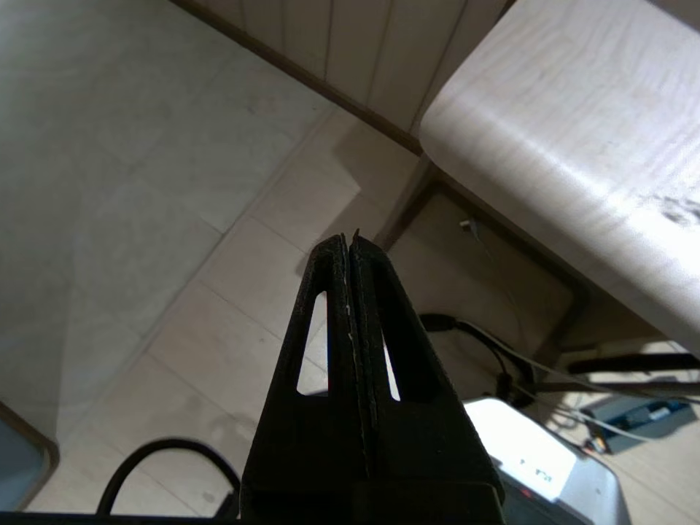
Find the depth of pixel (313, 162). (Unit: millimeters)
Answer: 1425 mm
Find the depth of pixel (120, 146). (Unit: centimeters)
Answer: 138.8 cm
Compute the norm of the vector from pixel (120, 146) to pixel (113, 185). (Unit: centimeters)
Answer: 13.2 cm
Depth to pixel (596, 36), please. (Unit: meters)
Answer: 0.448 m
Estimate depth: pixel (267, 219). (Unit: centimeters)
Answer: 135.7 cm
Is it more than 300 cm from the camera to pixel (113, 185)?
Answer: No
